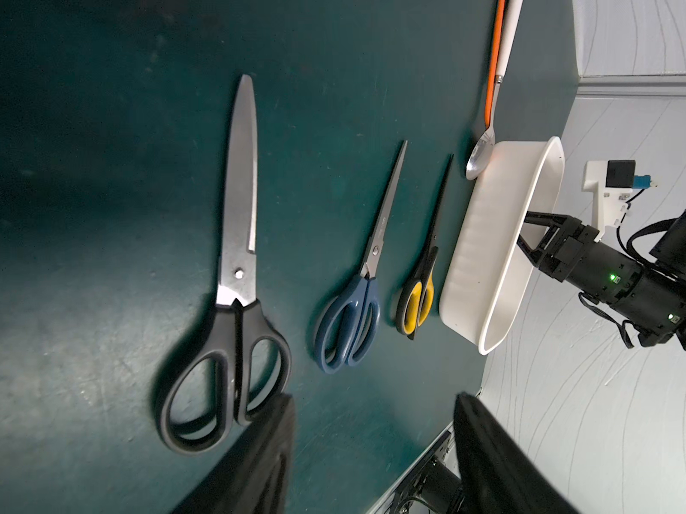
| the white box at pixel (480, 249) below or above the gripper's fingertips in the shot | Above. |
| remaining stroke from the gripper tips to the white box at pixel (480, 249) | 0.22 meters. |
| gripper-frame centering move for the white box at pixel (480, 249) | Right by 0.11 meters, then down by 0.05 meters. |
